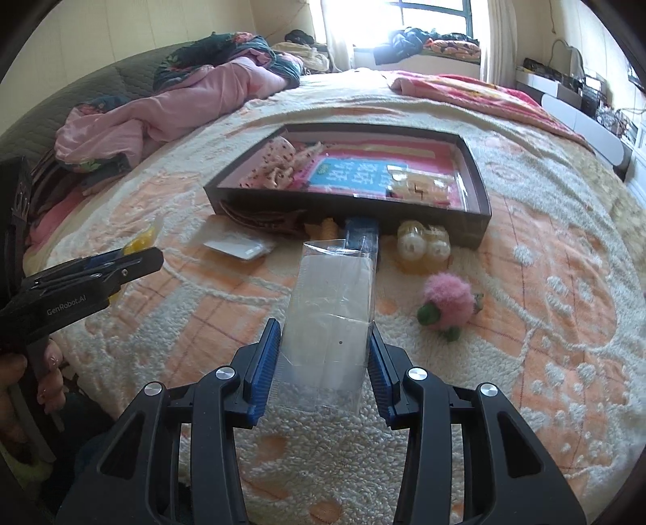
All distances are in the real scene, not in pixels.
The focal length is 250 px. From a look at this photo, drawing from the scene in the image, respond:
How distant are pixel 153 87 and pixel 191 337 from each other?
135.0 centimetres

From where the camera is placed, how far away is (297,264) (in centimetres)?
20.5

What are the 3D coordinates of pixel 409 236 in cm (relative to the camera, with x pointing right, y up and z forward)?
(6.7, 2.2, 17.9)

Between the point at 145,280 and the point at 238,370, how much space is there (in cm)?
20.3

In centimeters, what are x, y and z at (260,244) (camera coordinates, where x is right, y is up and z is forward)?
(-5.3, 1.8, 21.5)

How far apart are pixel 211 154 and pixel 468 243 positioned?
52.4 centimetres

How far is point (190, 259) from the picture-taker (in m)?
0.226

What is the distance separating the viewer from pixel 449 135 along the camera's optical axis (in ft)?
1.011

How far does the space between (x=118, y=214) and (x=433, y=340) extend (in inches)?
21.62

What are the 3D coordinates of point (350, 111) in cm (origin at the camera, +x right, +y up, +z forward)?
(7.3, 36.8, 51.1)

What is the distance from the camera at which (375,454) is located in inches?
4.17

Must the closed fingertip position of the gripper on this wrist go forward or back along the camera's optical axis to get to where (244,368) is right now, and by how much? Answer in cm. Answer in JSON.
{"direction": "back", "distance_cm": 4.9}

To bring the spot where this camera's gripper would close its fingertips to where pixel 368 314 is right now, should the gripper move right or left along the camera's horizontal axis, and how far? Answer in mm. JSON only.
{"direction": "right", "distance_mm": 20}

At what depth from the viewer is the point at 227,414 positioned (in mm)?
62

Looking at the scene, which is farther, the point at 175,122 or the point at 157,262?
the point at 175,122

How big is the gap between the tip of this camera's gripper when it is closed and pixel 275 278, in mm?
80

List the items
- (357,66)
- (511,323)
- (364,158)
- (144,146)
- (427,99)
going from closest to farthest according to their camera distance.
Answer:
(511,323) < (364,158) < (427,99) < (144,146) < (357,66)

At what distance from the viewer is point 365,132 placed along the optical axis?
360 millimetres

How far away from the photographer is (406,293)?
0.176 m

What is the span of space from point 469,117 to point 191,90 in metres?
0.886

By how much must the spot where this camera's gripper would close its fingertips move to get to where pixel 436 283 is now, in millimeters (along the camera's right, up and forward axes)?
(72, 25, 16)

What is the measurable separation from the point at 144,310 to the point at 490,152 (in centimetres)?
54.2

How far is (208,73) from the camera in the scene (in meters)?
0.665

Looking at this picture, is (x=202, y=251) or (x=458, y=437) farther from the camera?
(x=202, y=251)

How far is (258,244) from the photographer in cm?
21.4

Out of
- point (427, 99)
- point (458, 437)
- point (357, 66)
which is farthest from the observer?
point (357, 66)

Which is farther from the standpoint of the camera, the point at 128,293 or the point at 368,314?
the point at 128,293
